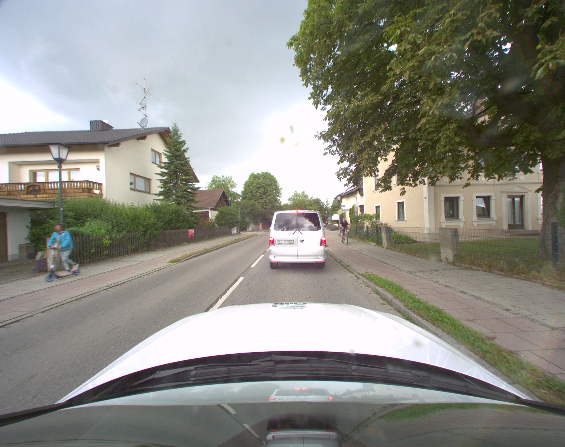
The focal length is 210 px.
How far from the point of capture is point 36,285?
548 cm

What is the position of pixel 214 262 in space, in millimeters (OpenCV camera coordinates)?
(-2887, 1602, 8514)

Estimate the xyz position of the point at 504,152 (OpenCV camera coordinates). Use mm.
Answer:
(5286, -1662, 5124)

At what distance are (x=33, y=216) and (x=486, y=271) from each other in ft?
61.8

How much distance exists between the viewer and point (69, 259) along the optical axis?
626 centimetres

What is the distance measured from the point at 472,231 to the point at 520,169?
958 cm

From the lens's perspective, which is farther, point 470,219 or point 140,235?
point 470,219

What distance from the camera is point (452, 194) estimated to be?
1277 centimetres

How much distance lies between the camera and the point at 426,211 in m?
12.9

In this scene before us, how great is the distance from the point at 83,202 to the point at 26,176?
7.94 metres

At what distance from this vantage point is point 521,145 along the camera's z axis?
502cm

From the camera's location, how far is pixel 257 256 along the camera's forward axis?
32.8 ft

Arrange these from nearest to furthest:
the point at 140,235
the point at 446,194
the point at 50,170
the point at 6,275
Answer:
1. the point at 6,275
2. the point at 140,235
3. the point at 446,194
4. the point at 50,170

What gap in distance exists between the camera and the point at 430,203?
41.7 feet

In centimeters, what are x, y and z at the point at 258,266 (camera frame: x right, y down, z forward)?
(-102, 156, 761)

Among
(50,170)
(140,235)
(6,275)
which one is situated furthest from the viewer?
(50,170)

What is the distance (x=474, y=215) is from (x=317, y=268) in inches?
486

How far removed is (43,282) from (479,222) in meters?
19.7

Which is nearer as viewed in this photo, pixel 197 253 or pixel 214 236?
pixel 197 253

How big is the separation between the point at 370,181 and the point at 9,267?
2357cm

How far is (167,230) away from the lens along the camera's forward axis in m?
15.0

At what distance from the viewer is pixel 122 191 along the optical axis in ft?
50.7

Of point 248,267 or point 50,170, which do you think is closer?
point 248,267
